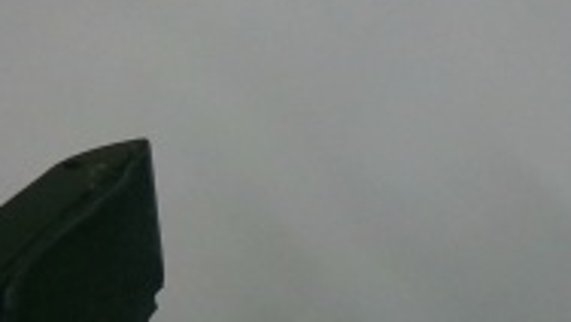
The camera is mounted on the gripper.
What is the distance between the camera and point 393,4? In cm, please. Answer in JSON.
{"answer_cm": 23.8}

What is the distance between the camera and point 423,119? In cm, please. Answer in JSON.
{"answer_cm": 21.1}

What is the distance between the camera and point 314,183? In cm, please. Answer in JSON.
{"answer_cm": 20.1}

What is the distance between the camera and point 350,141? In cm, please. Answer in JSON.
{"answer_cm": 20.8}

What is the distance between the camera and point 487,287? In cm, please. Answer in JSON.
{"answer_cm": 18.1}

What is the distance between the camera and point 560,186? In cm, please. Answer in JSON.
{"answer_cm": 19.7}

